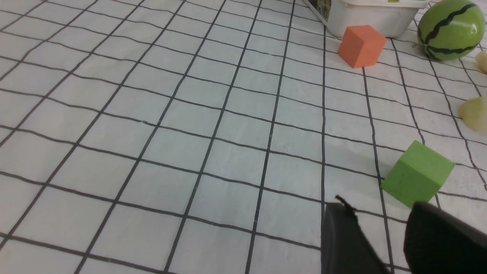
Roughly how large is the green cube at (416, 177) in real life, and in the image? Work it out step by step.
Real span ≈ 4.8 cm
Endpoints: (399, 200), (436, 152)
Span in pixels = sqrt((436 - 399)^2 + (200 - 152)^2) = 61 px
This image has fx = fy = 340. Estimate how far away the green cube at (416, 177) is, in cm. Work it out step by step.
Distance from the camera = focal length * real span / span in pixels = 340 * 4.8 / 61 = 26.8 cm
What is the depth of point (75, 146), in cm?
25.5
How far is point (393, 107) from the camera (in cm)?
37.4
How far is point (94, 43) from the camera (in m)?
0.358
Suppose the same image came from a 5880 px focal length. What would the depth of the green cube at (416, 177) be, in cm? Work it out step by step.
Distance from the camera = focal length * real span / span in pixels = 5880 * 4.8 / 61 = 462.7 cm
